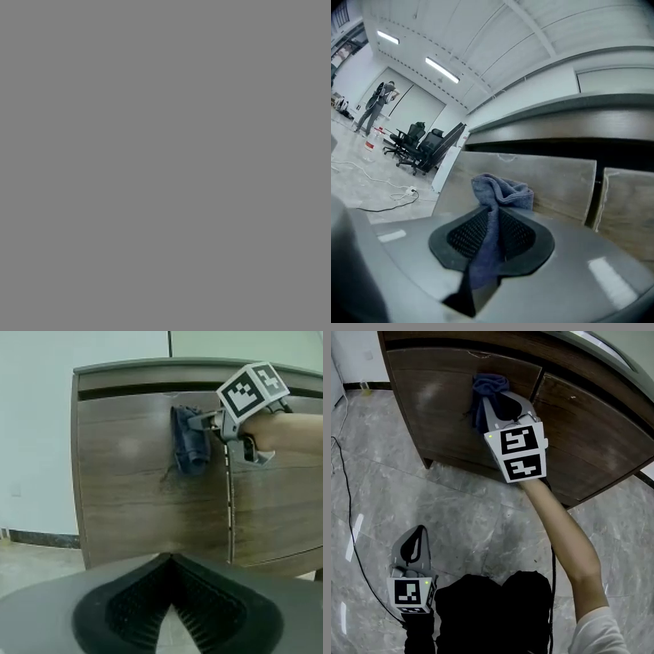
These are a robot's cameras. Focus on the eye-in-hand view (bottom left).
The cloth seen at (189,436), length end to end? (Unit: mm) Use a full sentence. In real life, the cloth seen at (189,436) is about 150mm long.
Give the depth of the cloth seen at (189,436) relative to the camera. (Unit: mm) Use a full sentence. From where the picture was taken, the cloth seen at (189,436) is about 369mm away.
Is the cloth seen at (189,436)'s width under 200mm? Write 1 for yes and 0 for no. 1
